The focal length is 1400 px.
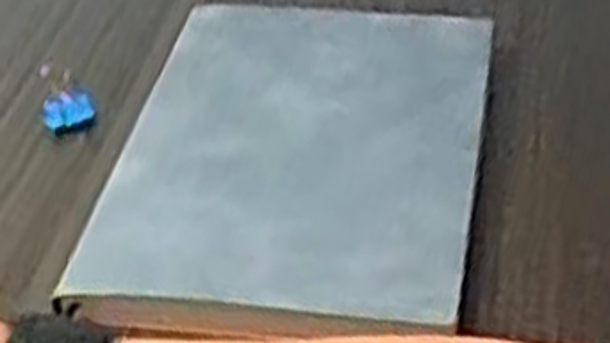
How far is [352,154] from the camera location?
1.871ft

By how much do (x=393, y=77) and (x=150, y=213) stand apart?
0.127m

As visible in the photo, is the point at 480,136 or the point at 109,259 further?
the point at 480,136

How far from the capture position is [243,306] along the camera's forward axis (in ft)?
1.639

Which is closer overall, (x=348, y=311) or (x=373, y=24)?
(x=348, y=311)

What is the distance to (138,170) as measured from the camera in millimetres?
561

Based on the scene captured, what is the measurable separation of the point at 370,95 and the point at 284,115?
0.038 metres

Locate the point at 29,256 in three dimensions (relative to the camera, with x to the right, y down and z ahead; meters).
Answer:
(-0.115, 0.036, 0.598)

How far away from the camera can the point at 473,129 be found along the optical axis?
0.602 metres

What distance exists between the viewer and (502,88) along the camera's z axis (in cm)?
62.6

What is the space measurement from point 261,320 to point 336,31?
0.180 m

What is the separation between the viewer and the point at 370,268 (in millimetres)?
511

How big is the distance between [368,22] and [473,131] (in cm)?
7.6

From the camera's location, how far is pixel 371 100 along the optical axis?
591 millimetres

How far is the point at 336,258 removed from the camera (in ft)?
1.686

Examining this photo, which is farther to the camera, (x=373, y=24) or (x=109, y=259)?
(x=373, y=24)

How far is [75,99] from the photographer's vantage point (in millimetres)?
617

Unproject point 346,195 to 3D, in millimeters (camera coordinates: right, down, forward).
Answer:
(17, 9, 552)

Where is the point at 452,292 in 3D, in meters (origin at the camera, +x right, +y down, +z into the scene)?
(0.054, 0.044, 0.512)

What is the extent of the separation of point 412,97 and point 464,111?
2.5cm

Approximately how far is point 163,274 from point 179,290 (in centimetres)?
1.0
